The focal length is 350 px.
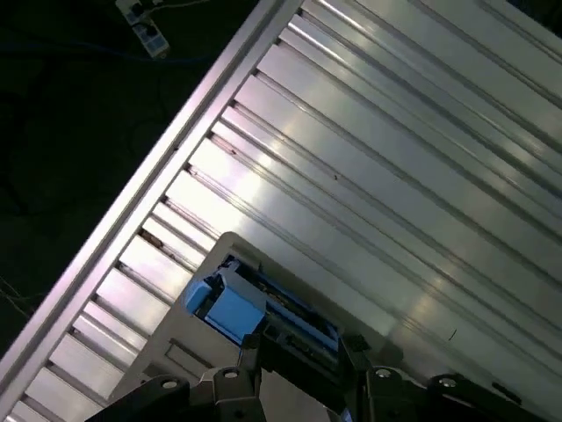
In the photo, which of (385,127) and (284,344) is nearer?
(284,344)

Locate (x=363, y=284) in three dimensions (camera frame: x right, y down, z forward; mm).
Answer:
(85, 69, 351)

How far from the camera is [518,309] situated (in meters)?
0.354

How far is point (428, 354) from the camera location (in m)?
0.350

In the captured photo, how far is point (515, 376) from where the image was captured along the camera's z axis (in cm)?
35.1

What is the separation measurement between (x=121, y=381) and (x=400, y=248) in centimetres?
30.6

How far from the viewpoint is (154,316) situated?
345 millimetres

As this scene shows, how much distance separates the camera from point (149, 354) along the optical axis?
0.335m

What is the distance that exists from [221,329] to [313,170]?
210mm

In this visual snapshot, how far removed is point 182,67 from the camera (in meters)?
1.191

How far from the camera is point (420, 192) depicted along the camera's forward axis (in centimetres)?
35.5

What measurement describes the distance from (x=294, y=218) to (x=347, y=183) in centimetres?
6.5

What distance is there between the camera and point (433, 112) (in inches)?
14.12

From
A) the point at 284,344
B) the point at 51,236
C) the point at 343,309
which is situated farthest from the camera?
the point at 51,236

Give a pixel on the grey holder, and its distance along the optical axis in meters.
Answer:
(180, 356), 0.328 meters

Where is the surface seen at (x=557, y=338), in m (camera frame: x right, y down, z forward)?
(0.285, 0.126, 0.353)

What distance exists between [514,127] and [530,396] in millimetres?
277
